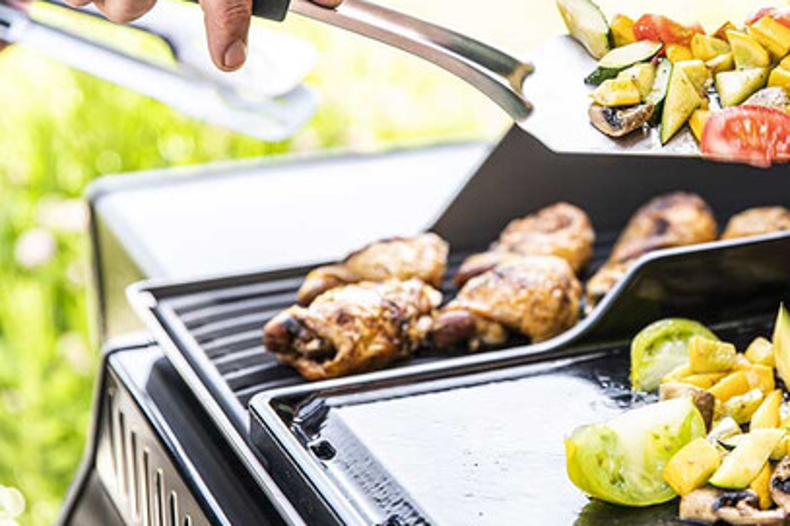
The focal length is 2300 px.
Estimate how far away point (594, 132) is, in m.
1.109
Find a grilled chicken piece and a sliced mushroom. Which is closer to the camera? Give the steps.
Grilled chicken piece: pixel (354, 328), depth ≈ 117.6 cm
Sliced mushroom: pixel (730, 511), depth ≈ 100.2 cm
Comparison: 100.2 < 117.6
Closer: sliced mushroom
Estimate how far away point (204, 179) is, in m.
1.522
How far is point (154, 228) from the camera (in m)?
1.429
